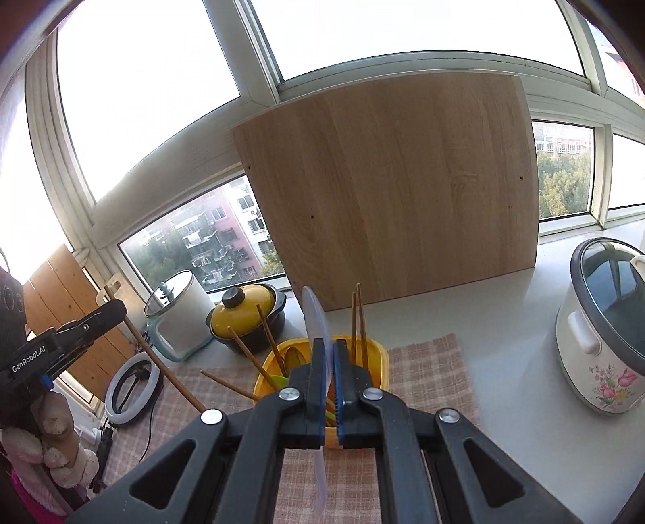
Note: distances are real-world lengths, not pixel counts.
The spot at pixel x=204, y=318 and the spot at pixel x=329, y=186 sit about 43 cm from each other.
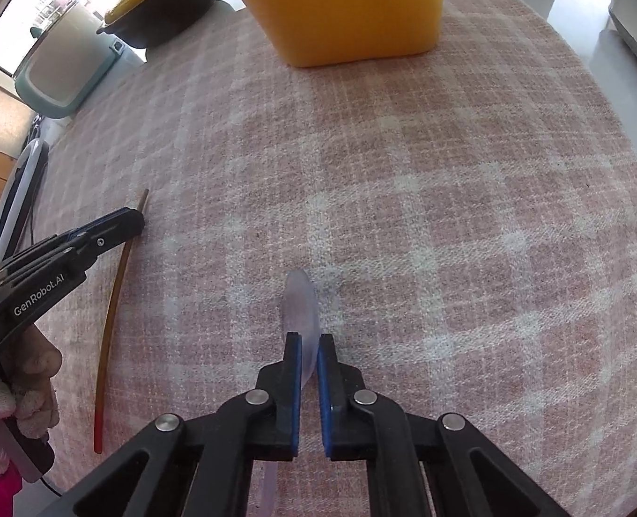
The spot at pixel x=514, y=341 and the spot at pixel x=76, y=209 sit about 37 cm from each other.
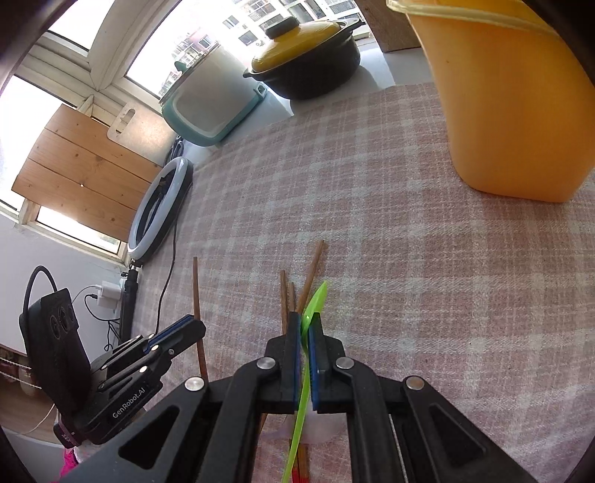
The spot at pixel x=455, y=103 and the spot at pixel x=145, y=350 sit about 28 cm from each other.
